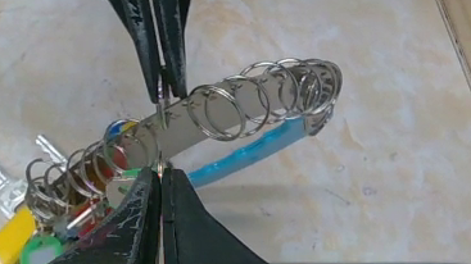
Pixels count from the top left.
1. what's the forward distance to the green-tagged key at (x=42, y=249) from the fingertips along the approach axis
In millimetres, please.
Around 30 millimetres forward.
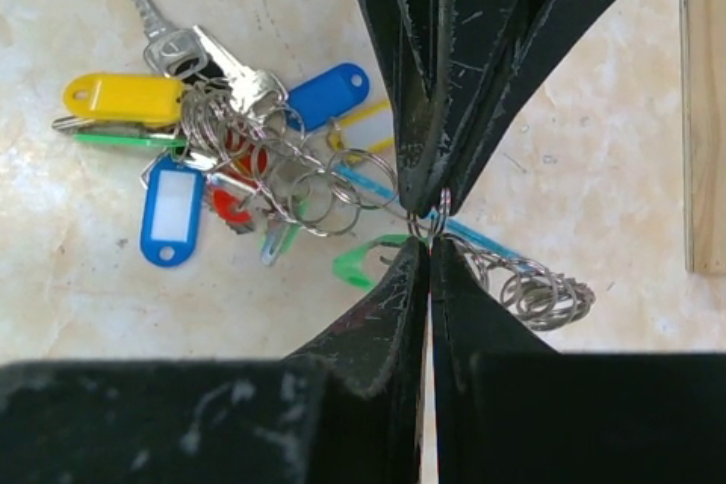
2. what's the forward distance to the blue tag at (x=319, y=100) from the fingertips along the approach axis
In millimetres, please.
Around 130 millimetres forward.
